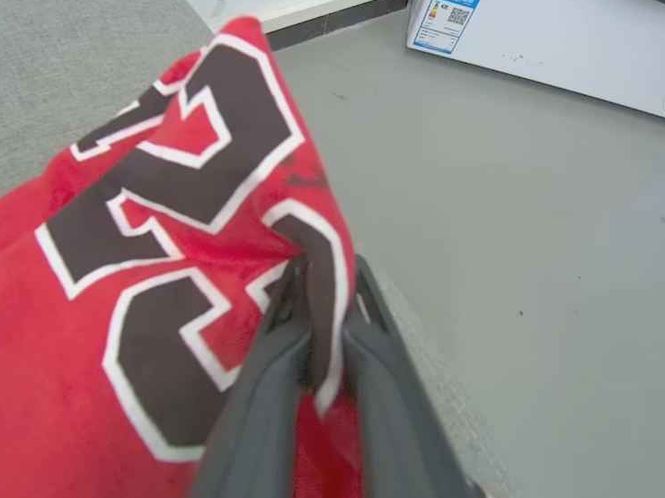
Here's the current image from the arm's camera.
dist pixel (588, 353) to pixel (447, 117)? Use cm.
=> 37.7
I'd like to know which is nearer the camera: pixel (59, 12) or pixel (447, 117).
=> pixel (59, 12)
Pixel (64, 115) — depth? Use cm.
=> 20.1
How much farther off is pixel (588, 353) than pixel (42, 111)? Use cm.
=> 30.3
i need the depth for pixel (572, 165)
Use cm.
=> 65.0
